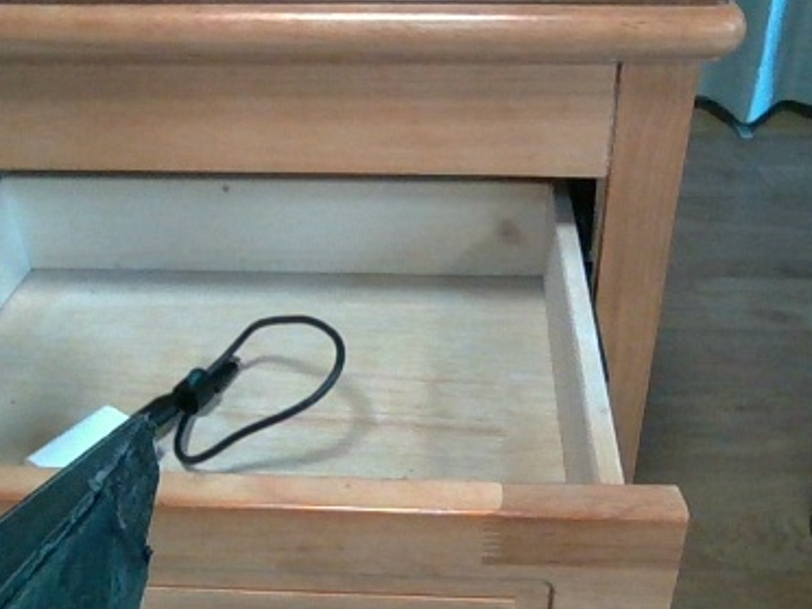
need the TCP aimed at the drawer @ x=420, y=568, camera frame up or down?
Answer: Down.
The drawer @ x=420, y=568: still ahead of the fingertips after they advance 0.076 m in the direction they face? Answer yes or no.
Answer: Yes.
